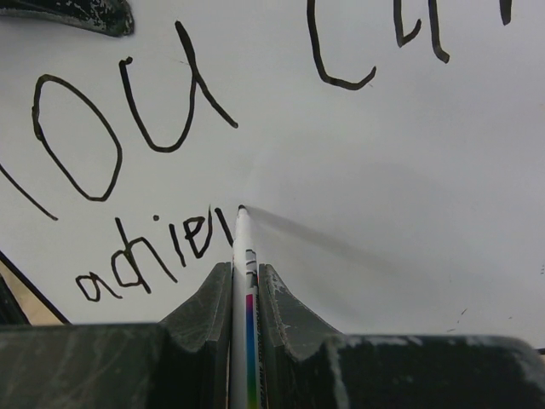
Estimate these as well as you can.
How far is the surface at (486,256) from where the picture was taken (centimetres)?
about 20.2 cm
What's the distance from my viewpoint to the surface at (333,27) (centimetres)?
about 14.6 cm
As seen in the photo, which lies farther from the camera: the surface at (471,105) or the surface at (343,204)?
the surface at (343,204)
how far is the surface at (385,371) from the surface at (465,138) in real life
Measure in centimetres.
about 16.1 cm
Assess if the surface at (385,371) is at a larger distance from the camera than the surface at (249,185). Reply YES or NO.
NO
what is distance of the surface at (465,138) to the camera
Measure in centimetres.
about 16.8 cm
